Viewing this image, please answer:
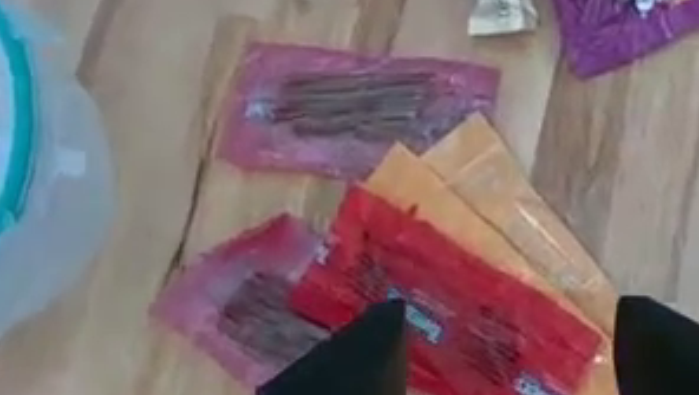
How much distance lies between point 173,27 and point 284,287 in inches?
5.39

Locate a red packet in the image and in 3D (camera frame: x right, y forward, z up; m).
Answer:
(478, 341), at (0.048, 0.279, -0.053)

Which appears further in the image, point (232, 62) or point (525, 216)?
point (232, 62)

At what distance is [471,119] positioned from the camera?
301 millimetres

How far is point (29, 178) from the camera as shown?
28.2 cm

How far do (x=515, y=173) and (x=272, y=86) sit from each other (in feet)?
0.38

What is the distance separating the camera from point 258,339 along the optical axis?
31.3 centimetres

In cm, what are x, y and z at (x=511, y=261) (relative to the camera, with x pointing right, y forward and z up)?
(6.1, 28.1, -2.4)

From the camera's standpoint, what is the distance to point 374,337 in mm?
91

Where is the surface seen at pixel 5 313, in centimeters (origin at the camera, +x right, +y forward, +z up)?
(-13.2, 31.7, -4.5)

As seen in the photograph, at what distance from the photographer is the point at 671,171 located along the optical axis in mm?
274

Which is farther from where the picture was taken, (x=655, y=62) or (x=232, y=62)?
(x=232, y=62)

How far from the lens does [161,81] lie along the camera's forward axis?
14.24 inches

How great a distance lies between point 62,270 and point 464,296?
0.569 ft

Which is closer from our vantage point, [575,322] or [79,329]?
[575,322]

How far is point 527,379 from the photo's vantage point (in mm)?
271

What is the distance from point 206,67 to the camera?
355mm
